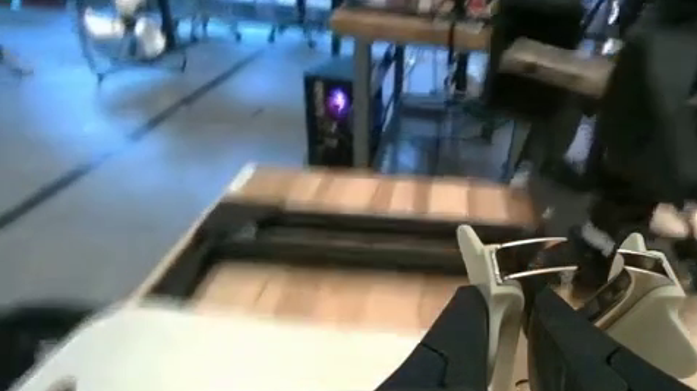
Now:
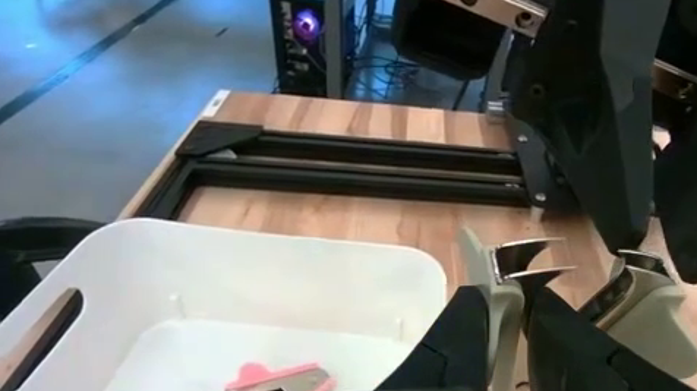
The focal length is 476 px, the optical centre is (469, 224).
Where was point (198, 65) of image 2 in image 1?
[234, 142]
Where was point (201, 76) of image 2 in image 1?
[236, 153]
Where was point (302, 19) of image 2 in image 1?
[333, 98]
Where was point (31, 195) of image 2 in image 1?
[67, 267]
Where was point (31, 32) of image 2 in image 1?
[88, 117]
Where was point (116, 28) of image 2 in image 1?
[164, 108]
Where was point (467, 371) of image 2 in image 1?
on the gripper
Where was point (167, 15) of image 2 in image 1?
[210, 97]
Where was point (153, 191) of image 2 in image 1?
[170, 268]
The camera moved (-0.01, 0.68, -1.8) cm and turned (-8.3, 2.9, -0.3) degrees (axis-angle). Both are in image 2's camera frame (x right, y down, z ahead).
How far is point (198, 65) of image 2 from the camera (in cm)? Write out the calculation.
Match in image 1: (234, 142)
Lens distortion: small
With the camera's turn undone = (234, 142) rotated by (8.3, -2.9, 0.3) degrees = (194, 64)
Parallax in x = 194 - 198 = -4 px, too small to triangulate
Estimated depth ≈ 223.9 cm
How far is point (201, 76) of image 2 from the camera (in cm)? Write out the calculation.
Match in image 1: (236, 153)
Lens distortion: small
With the camera's turn undone = (236, 153) rotated by (8.3, -2.9, 0.3) degrees = (197, 76)
Parallax in x = 197 - 201 = -4 px, too small to triangulate
Estimated depth ≈ 215.3 cm
